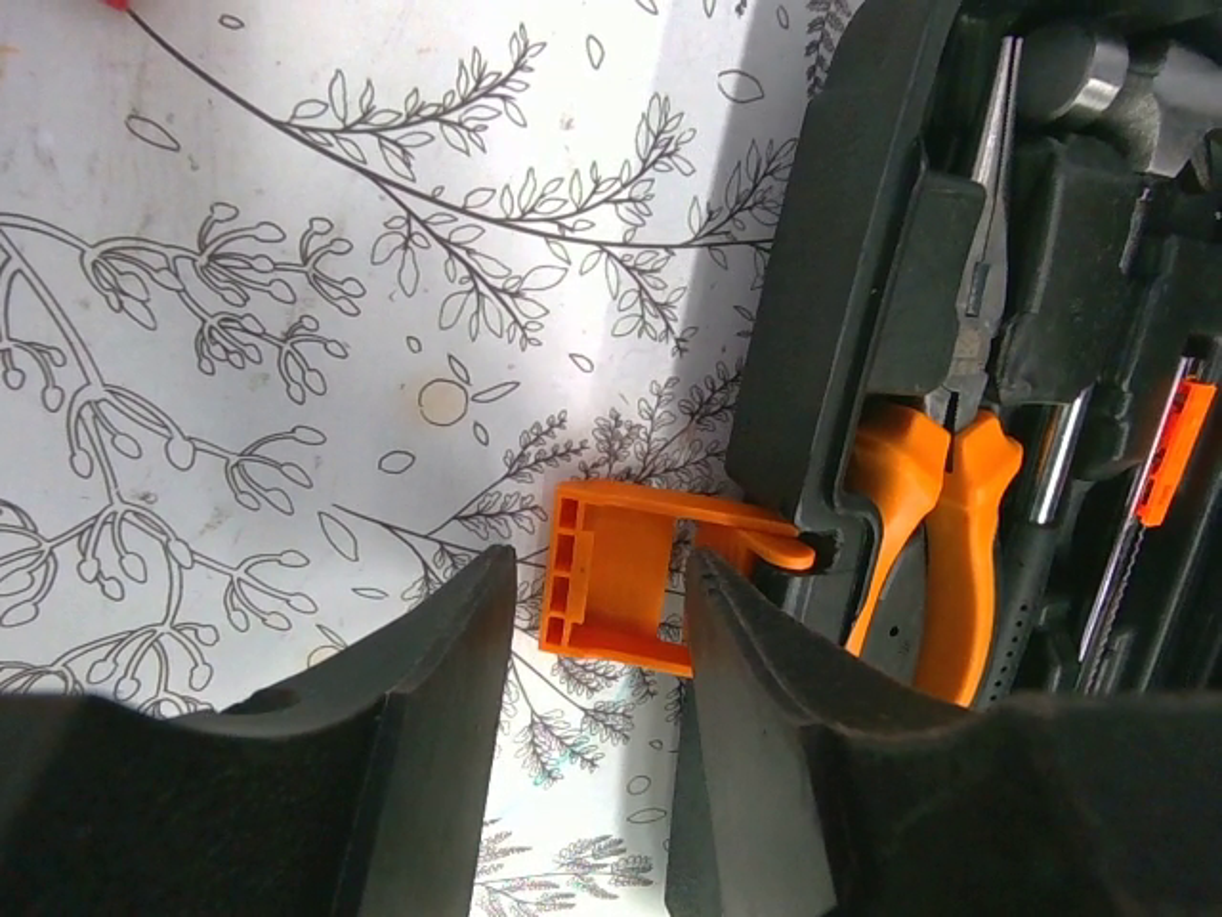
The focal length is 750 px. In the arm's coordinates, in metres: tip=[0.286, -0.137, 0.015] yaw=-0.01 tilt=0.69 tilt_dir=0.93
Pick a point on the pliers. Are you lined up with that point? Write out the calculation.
Pliers: at (936, 463)
Where the gripper would land, going straight down: (596, 560)
Offset right in the image: about 0.061 m
Offset up in the image: about 0.021 m
Image right, in the arm's axes = (cos(yaw), sin(yaw)) = (cos(-0.01), sin(-0.01)) = (1.000, -0.010)
Image up, in the arm's axes = (-sin(yaw), cos(yaw)) = (0.010, 1.000)
Move = offset right * image right + offset up * image up = 0.061 * (1.000, -0.010) + 0.021 * (0.010, 1.000) = (0.061, 0.020) m
Goal = tip + move = (0.286, -0.137) + (0.061, 0.020) = (0.347, -0.117) m
Distance to move = sqrt(0.061^2 + 0.020^2) = 0.064 m
Lined up (within 0.02 m)? 0.064 >= 0.02, so no
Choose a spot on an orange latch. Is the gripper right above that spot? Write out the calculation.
Orange latch: at (613, 530)
Where the gripper would land, going straight down: (596, 560)
Offset right in the image: about 0.006 m
Offset up in the image: about 0.005 m
Image right, in the arm's axes = (cos(yaw), sin(yaw)) = (cos(-0.01), sin(-0.01)) = (1.000, -0.010)
Image up, in the arm's axes = (-sin(yaw), cos(yaw)) = (0.010, 1.000)
Move = offset right * image right + offset up * image up = 0.006 * (1.000, -0.010) + 0.005 * (0.010, 1.000) = (0.006, 0.005) m
Goal = tip + move = (0.286, -0.137) + (0.006, 0.005) = (0.292, -0.132) m
Distance to move = sqrt(0.006^2 + 0.005^2) = 0.008 m
Lined up (within 0.02 m)? 0.008 < 0.02, so yes
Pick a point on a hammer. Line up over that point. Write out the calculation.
Hammer: at (1152, 96)
Where the gripper would land, going straight down: (596, 560)
Offset right in the image: about 0.103 m
Offset up in the image: about 0.088 m
Image right, in the arm's axes = (cos(yaw), sin(yaw)) = (cos(-0.01), sin(-0.01)) = (1.000, -0.010)
Image up, in the arm's axes = (-sin(yaw), cos(yaw)) = (0.010, 1.000)
Move = offset right * image right + offset up * image up = 0.103 * (1.000, -0.010) + 0.088 * (0.010, 1.000) = (0.104, 0.087) m
Goal = tip + move = (0.286, -0.137) + (0.104, 0.087) = (0.390, -0.050) m
Distance to move = sqrt(0.104^2 + 0.087^2) = 0.136 m
Lined up to begin with (within 0.02 m)? 0.136 >= 0.02, so no
